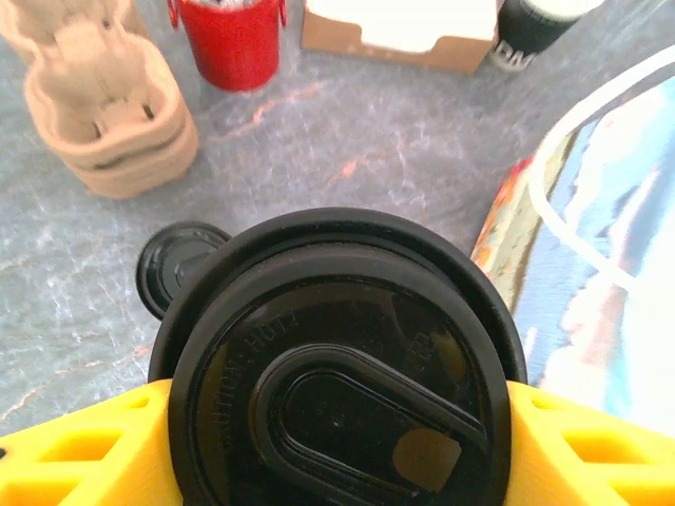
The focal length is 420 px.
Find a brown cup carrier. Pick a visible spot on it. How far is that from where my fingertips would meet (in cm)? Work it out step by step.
Where the fingertips would meet: pixel (337, 407), depth ~ 9.4 cm
Brown cup carrier: pixel (103, 99), depth ~ 35.2 cm
Forward = object depth - fingertip depth = 35.2 - 9.4 = 25.8 cm
Right of the fingertips ~ -19.7 cm
Down from the fingertips ~ -16.7 cm
Total distance = sqrt(forward**2 + right**2 + down**2) = sqrt(25.8**2 + (-19.7)**2 + (-16.7)**2) = 36.5 cm
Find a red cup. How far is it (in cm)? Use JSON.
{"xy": [233, 41], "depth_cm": 37.4}
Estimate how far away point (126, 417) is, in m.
0.074
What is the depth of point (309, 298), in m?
0.091
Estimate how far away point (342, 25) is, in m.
0.427
